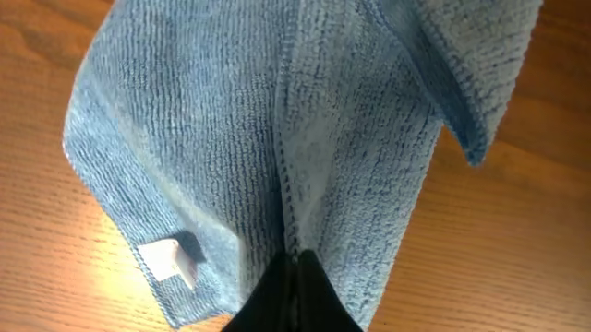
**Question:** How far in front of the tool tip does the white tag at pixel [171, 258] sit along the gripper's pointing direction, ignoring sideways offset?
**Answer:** Roughly 1.7 inches ahead of the tips.

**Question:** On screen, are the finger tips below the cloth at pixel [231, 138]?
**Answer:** Yes.

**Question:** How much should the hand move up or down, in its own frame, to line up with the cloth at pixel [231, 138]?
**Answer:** The up/down offset of the cloth at pixel [231, 138] from the tool axis, in the end effector's frame, is 1.0 inches up.

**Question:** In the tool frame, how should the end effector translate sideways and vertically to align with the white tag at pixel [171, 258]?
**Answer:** The alignment correction needed for the white tag at pixel [171, 258] in the gripper's own frame is 2.4 inches left and 1.3 inches down.

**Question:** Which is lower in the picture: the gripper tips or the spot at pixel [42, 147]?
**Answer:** The gripper tips are lower in the picture.

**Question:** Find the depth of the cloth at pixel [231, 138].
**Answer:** The camera is 5.2 inches from the cloth at pixel [231, 138].

